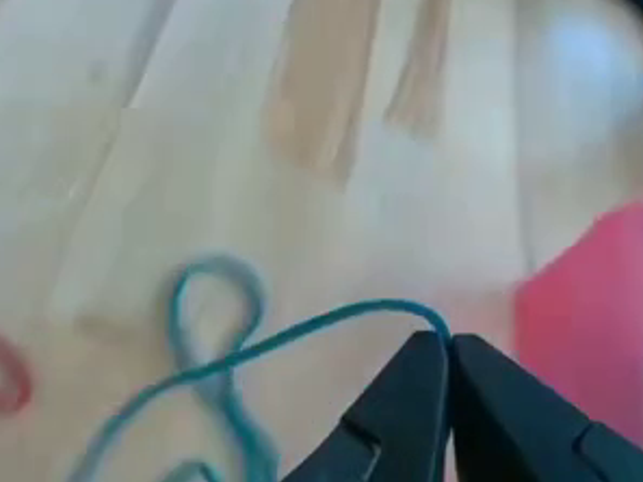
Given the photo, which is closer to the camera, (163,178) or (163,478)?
(163,478)

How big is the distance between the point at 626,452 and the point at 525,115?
0.34 metres

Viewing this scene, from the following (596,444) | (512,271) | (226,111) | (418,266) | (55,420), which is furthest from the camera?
(512,271)

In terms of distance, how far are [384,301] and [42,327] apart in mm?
120

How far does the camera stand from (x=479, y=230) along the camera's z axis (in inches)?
12.42

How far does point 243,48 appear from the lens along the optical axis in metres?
0.28

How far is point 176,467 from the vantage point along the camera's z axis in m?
0.20

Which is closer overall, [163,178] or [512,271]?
[163,178]

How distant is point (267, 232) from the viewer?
249 millimetres

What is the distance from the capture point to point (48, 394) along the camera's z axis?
187 millimetres

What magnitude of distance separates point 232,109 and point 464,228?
0.11 meters

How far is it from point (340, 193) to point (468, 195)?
0.248 feet

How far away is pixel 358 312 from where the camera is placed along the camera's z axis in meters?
0.26

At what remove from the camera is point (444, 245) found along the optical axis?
0.976 feet

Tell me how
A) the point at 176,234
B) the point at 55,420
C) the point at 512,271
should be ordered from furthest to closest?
1. the point at 512,271
2. the point at 176,234
3. the point at 55,420

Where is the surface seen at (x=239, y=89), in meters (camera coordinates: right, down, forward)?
(-0.030, -0.057, 0.272)

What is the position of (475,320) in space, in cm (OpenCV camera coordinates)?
(6.4, 3.3, 28.7)

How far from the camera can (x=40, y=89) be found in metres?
0.23

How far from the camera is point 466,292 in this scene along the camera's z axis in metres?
0.29

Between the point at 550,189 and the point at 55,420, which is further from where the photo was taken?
the point at 550,189

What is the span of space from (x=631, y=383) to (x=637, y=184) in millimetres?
235

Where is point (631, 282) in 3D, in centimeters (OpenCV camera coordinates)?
(11.1, 1.5, 24.4)
